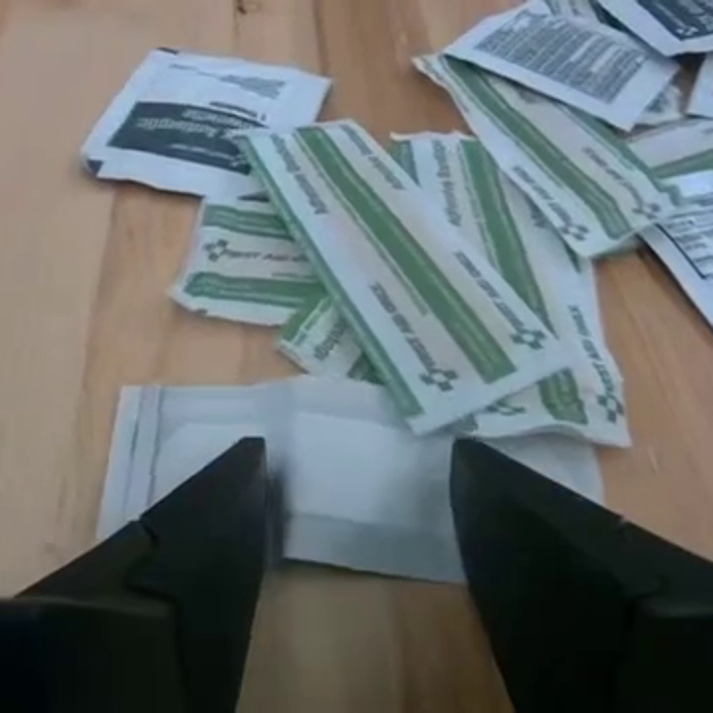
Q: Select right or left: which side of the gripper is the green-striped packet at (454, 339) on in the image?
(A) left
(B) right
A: B
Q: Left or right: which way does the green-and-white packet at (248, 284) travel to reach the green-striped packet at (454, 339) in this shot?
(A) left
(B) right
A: B
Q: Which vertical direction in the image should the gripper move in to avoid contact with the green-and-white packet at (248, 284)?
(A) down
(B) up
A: A
